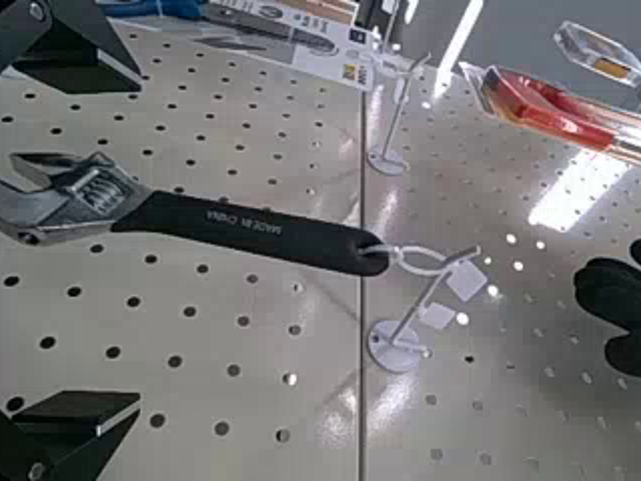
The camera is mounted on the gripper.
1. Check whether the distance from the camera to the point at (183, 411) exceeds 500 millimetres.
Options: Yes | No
No
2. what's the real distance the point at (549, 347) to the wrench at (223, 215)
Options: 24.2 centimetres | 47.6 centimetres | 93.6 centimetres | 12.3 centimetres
24.2 centimetres
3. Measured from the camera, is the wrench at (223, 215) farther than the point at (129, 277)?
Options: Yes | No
No
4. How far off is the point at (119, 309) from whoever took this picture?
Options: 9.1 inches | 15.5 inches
9.1 inches
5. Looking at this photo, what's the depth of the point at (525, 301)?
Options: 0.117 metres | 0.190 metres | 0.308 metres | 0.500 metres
0.308 metres
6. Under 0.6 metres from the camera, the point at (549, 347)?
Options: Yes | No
Yes
